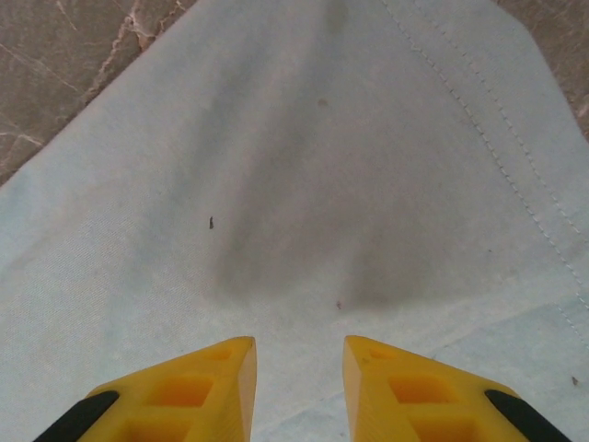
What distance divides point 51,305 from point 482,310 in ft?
0.528

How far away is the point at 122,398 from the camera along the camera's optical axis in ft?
0.202

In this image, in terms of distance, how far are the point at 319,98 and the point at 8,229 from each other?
0.123 m

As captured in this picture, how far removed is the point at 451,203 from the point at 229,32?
0.084 m

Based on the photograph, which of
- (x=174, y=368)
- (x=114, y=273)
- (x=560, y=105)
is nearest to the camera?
(x=174, y=368)

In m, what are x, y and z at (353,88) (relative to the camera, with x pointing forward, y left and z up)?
(0.105, -0.016, 0.038)

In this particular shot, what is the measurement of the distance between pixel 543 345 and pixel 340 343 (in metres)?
0.071

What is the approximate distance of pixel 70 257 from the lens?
0.132m

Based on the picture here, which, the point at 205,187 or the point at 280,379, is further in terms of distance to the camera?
the point at 280,379

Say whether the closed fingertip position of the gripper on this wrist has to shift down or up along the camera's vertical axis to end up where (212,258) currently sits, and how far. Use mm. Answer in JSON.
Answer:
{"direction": "up", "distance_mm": 21}

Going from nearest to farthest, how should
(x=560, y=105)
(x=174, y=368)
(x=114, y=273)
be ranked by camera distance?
(x=174, y=368)
(x=560, y=105)
(x=114, y=273)

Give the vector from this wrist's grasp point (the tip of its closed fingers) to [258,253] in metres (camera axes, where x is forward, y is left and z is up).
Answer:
(0.031, 0.014, 0.023)

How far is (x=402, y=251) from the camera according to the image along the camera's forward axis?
11.9 centimetres

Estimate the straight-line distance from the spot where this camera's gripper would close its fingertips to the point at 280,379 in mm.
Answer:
54

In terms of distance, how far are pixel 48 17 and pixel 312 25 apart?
0.080m

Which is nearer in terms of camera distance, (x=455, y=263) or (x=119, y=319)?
(x=455, y=263)

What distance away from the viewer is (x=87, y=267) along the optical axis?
13.3 cm

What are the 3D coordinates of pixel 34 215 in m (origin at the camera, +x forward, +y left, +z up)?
(0.129, 0.095, 0.001)

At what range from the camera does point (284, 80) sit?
0.107 m

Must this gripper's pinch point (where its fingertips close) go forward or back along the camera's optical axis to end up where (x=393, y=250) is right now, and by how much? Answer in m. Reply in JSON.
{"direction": "forward", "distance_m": 0.026}

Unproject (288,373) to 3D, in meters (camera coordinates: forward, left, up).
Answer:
(0.138, 0.004, -0.060)

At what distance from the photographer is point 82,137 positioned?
118 mm

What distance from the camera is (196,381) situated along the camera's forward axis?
0.070 meters

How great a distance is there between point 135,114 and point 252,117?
0.038 metres

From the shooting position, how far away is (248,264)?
0.126 meters

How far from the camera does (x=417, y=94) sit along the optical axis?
104mm

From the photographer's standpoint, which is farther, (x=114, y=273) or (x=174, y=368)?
(x=114, y=273)
